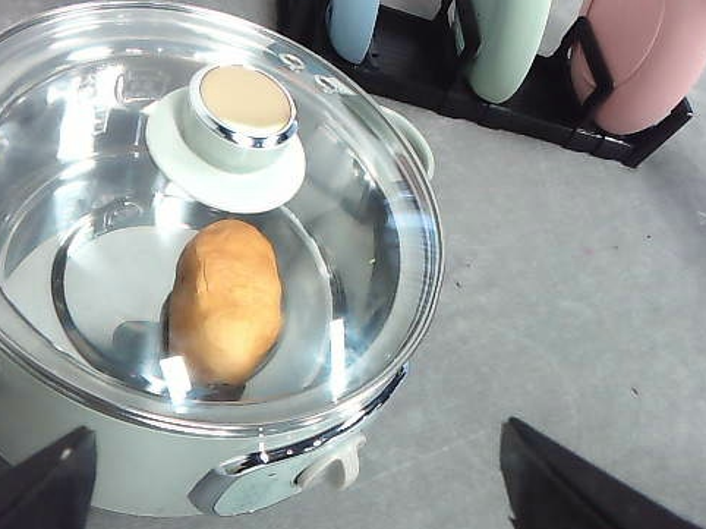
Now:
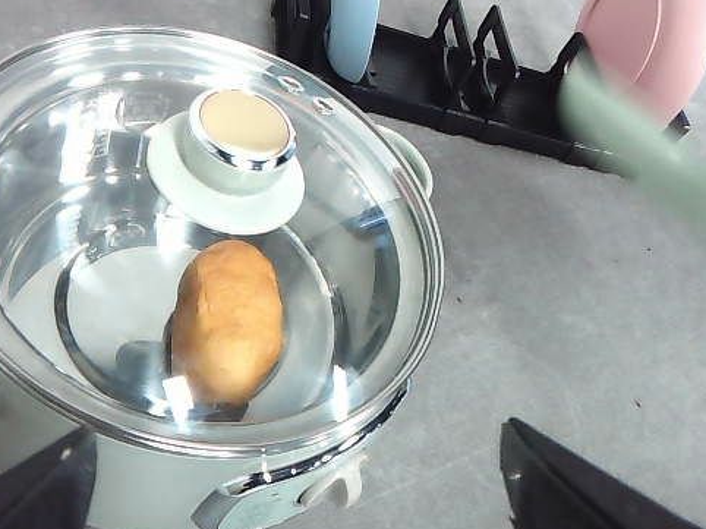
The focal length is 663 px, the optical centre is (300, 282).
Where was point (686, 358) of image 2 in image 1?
[683, 345]
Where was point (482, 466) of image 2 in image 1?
[479, 450]
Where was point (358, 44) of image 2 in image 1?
[359, 25]
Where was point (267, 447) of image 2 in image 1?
[265, 427]
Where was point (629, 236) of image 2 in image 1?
[629, 223]
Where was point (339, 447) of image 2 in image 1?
[337, 428]
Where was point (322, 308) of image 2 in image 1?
[322, 289]
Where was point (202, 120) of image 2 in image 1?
[203, 96]
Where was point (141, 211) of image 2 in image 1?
[139, 190]
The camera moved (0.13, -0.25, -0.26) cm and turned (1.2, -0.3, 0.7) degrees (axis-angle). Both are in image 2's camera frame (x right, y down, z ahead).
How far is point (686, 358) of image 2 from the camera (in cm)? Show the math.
Match in image 1: (683, 345)
Lens distortion: small
Without the rotation = (683, 345) rotated by (-1.2, 0.3, -0.7) degrees = (689, 355)
Parallax in x = 689 - 686 = 3 px, too small to triangulate
Depth by eye ≈ 59.2 cm
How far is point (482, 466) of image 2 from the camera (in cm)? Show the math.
Match in image 1: (479, 450)
Lens distortion: small
Without the rotation = (479, 450) rotated by (-1.2, 0.3, -0.7) degrees = (486, 463)
Parallax in x = 486 - 482 = 4 px, too small to triangulate
Depth by eye ≈ 46.1 cm
